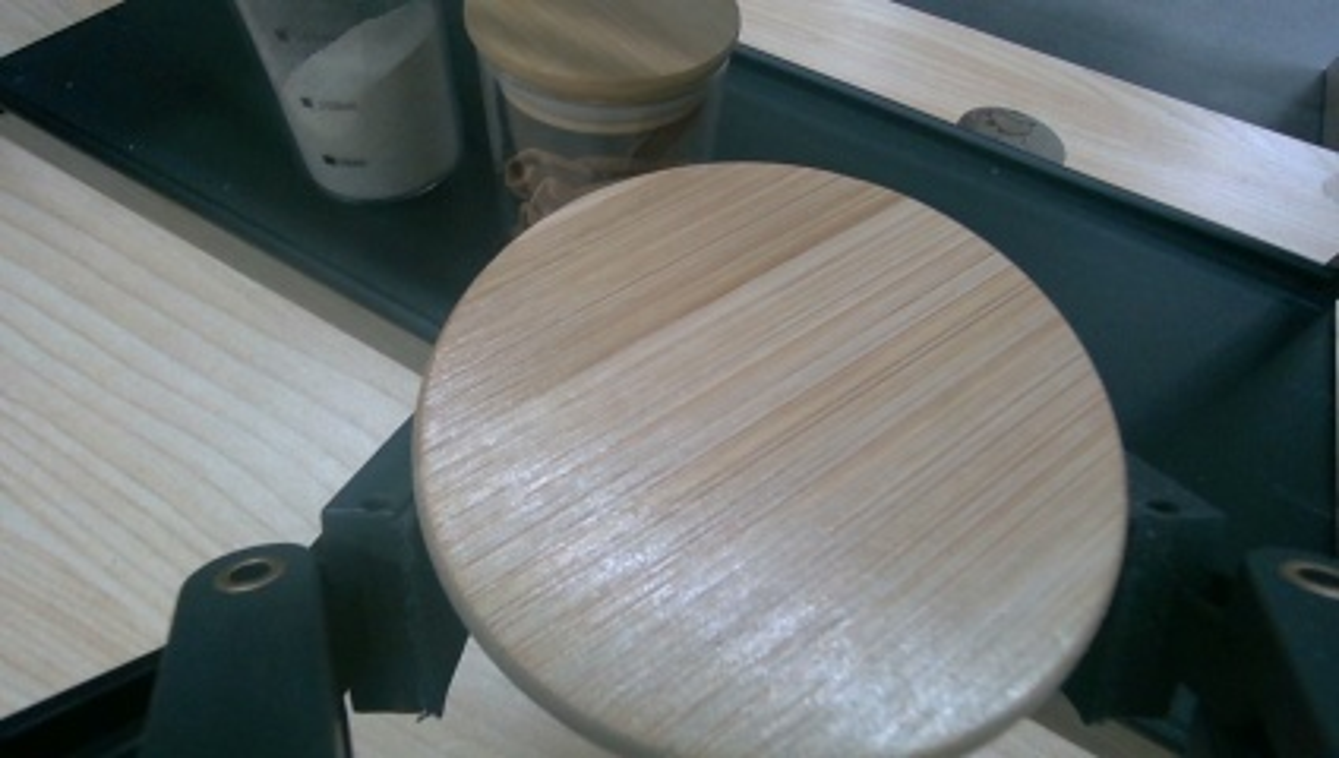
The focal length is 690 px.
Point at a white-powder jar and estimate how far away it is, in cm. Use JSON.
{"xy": [355, 86], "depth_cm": 19.5}
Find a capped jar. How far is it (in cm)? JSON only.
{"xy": [611, 74], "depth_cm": 14.9}
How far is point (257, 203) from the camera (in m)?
0.224
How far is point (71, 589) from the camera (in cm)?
16.1
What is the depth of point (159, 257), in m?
0.219
